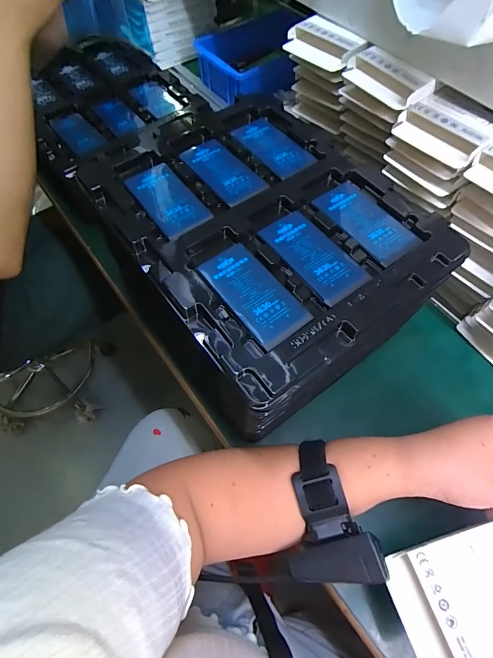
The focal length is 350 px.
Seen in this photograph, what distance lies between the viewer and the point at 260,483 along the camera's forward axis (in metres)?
0.277

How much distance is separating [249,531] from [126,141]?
45.9cm

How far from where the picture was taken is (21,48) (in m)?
0.338

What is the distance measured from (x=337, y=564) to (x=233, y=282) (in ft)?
0.732

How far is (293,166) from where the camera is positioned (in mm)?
324

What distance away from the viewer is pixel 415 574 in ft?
0.842

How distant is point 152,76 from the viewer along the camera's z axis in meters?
0.522

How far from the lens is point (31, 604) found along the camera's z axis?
0.472 feet

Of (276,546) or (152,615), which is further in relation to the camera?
(276,546)

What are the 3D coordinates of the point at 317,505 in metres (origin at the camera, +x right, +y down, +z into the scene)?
(0.053, 0.133, 0.265)

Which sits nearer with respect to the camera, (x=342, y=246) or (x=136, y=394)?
(x=342, y=246)

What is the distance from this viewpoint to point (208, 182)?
1.030 feet

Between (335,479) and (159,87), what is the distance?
0.554 metres

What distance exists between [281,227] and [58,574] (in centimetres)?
26.4

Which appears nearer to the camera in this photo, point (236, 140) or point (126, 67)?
point (236, 140)

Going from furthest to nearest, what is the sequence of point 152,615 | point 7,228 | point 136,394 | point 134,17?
point 136,394 → point 134,17 → point 7,228 → point 152,615

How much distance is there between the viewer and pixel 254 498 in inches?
10.75

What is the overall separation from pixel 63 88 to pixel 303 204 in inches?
18.06

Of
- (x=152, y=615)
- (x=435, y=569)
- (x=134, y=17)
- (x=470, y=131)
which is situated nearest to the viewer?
(x=152, y=615)

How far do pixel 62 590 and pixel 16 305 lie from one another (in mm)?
646

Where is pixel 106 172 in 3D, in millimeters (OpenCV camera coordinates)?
(-127, -142, 314)

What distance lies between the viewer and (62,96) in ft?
1.659

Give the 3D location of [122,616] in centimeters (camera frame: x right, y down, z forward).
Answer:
(-5.9, 13.6, 16.4)
